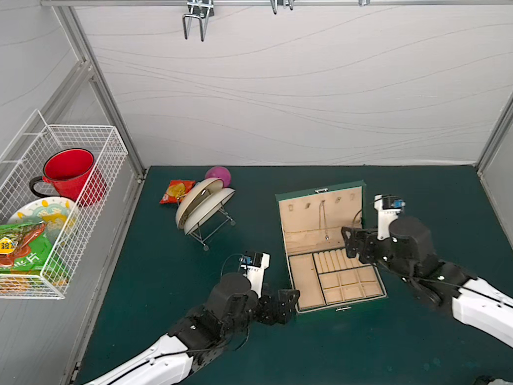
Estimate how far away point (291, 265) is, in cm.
94.0
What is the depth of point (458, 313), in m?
0.565
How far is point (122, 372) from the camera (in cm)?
50.1
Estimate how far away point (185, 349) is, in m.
0.570
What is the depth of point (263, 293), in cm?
73.0
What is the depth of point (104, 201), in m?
0.729
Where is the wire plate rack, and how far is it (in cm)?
(222, 216), 107.8 cm
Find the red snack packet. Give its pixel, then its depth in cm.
(176, 190), 114.8 cm
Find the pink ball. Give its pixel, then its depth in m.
(221, 172), 1.145 m
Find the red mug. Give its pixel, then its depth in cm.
(73, 174), 66.4 cm
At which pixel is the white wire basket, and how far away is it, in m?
(72, 171), 0.681 m
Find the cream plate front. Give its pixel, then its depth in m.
(220, 199), 0.916 m
